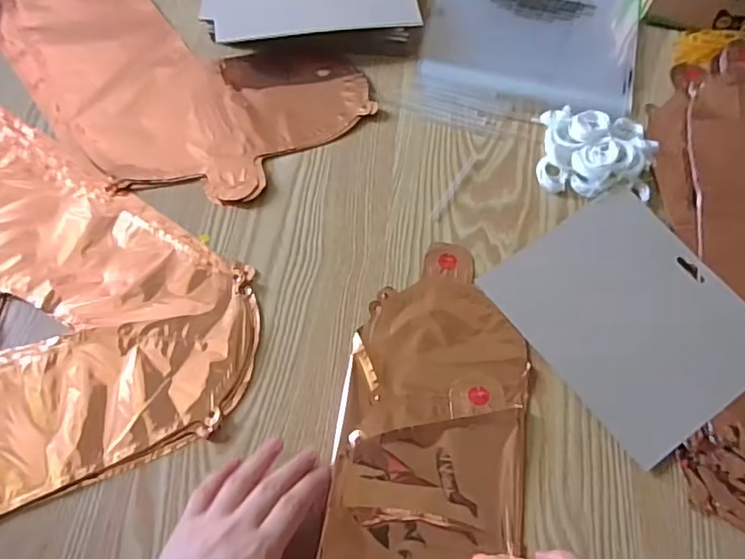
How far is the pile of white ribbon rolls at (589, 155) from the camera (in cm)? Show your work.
Edges: (539, 160), (655, 160)
Physical size ≈ 10.3 cm
Size in pixels = 655 - 539 = 116 px
Focal length ≈ 560 px
Distance = focal length × physical size / size in pixels = 560 × 10.3 / 116 = 49.7 cm
